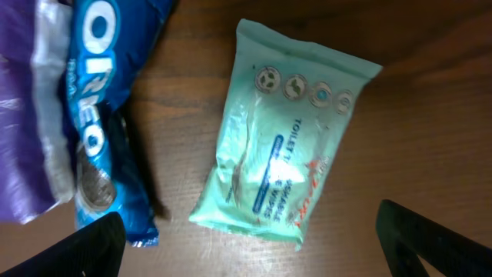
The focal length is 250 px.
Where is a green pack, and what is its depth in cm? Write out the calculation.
Location: (297, 81)
Edge pixels: (244, 233), (311, 42)
Size in pixels = √((311 − 244)² + (233 − 42)²) = 202 px
Actual size ≈ 12.0 cm
Distance from the camera = focal length × actual size / size in pixels = 250 × 12.0 / 202 = 14.9 cm
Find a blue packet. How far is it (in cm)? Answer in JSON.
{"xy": [117, 26], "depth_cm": 13.4}
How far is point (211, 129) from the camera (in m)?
0.175
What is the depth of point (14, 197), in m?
0.136
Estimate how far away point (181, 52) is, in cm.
16.6
